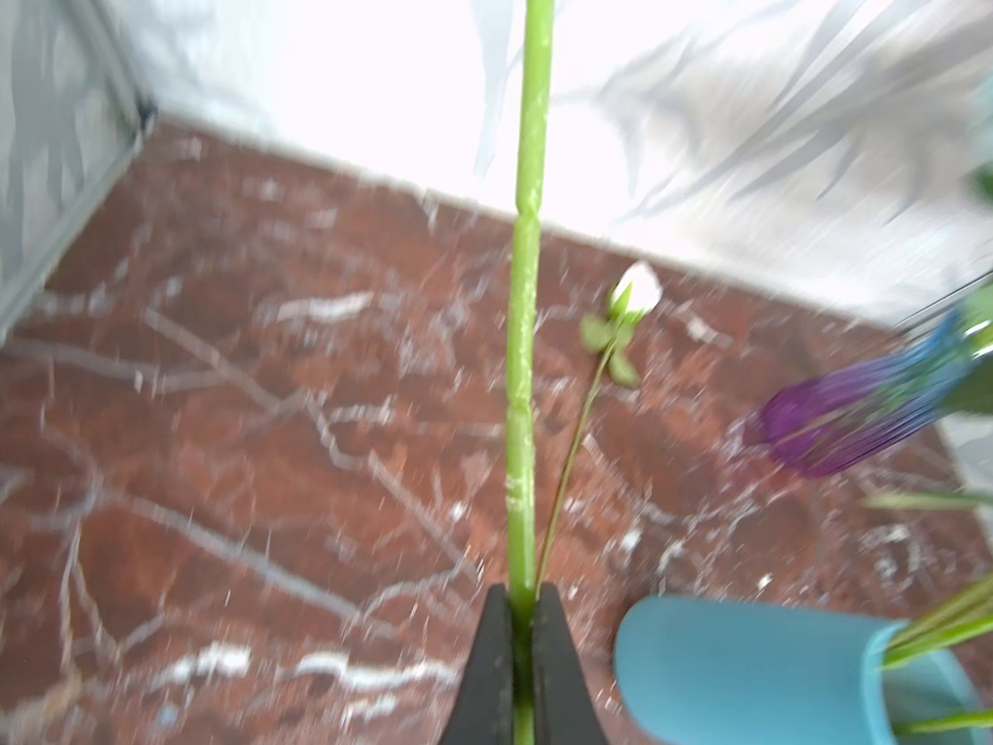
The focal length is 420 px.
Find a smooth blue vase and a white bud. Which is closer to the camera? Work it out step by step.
Smooth blue vase: at (741, 673), depth ≈ 23.6 cm
White bud: at (642, 280), depth ≈ 50.8 cm
Depths: 23.6 < 50.8
Answer: smooth blue vase
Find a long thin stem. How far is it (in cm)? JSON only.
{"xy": [534, 166], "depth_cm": 7.6}
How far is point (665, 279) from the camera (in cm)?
59.9
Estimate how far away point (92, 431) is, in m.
0.321
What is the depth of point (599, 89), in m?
0.464
